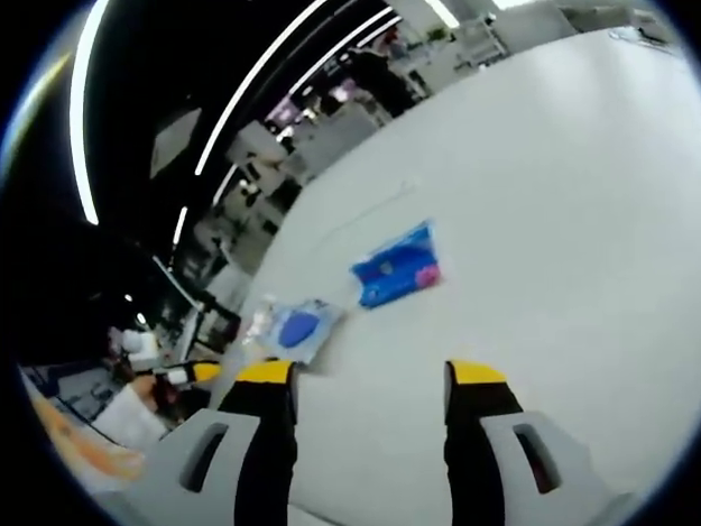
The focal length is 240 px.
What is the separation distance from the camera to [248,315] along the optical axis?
73.0cm

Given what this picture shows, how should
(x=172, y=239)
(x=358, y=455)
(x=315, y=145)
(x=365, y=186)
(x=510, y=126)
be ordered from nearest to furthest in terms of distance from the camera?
1. (x=358, y=455)
2. (x=510, y=126)
3. (x=365, y=186)
4. (x=315, y=145)
5. (x=172, y=239)

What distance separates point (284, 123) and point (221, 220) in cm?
244.0

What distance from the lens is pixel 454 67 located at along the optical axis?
76.70 inches

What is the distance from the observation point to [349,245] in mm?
490

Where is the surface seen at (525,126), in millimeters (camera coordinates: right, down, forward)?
(307, -243, 283)

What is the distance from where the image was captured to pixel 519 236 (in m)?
0.214

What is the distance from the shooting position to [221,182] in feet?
13.582

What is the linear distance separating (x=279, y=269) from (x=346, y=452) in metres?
0.606

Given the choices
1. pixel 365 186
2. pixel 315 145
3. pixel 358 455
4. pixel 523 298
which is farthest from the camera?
pixel 315 145

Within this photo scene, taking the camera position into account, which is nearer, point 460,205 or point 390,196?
point 460,205

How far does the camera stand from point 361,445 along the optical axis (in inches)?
8.12

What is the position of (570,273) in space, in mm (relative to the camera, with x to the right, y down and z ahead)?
(202, 12, 149)

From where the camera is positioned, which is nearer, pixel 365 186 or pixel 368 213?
pixel 368 213

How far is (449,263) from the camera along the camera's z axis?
0.902 feet

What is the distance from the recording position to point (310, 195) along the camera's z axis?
3.412 ft

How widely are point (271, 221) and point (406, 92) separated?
11.383ft

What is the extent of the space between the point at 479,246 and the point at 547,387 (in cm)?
18.1

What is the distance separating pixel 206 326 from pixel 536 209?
2.093m

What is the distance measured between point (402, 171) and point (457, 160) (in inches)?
6.28

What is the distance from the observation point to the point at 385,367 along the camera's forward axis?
25.6cm

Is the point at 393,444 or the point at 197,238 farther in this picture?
the point at 197,238

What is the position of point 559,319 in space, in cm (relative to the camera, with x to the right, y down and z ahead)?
(17.7, 5.1, 14.1)
